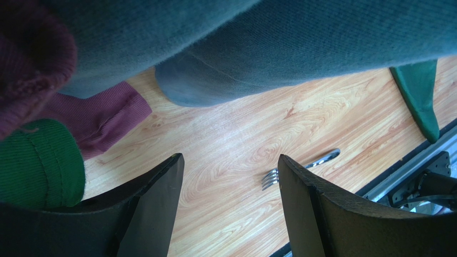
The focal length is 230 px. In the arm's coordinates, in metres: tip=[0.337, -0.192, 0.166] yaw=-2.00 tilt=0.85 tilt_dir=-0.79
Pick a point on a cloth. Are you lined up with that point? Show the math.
Cloth: at (100, 117)
Where the gripper would land if lowered straight down: (185, 133)
Offset right in the image: about -0.093 m
Offset up in the image: about 0.022 m
Image right, in the arm's axes = (cos(yaw), sin(yaw)) = (cos(-2.00), sin(-2.00)) = (-0.416, -0.909)
Image up, in the arm's axes = (-sin(yaw), cos(yaw)) = (0.909, -0.416)
Move = offset right * image right + offset up * image up = -0.093 * (-0.416, -0.909) + 0.022 * (0.909, -0.416) = (0.059, 0.075) m
Target = tip + move = (0.337, -0.192) + (0.059, 0.075) = (0.396, -0.117) m
Length of the move = sqrt(0.059^2 + 0.075^2) = 0.095 m
Lined up (within 0.02 m)? 0.095 >= 0.02, so no
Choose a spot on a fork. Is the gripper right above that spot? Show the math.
Fork: at (270, 179)
Where the gripper would land if lowered straight down: (185, 133)
Offset right in the image: about 0.130 m
Offset up in the image: about -0.076 m
Image right, in the arm's axes = (cos(yaw), sin(yaw)) = (cos(-2.00), sin(-2.00)) = (-0.416, -0.909)
Image up, in the arm's axes = (-sin(yaw), cos(yaw)) = (0.909, -0.416)
Move = offset right * image right + offset up * image up = 0.130 * (-0.416, -0.909) + (-0.076) * (0.909, -0.416) = (-0.123, -0.087) m
Target = tip + move = (0.337, -0.192) + (-0.123, -0.087) = (0.214, -0.279) m
Length of the move = sqrt((-0.123)^2 + (-0.087)^2) = 0.151 m
Lined up (within 0.02 m)? 0.151 >= 0.02, so no
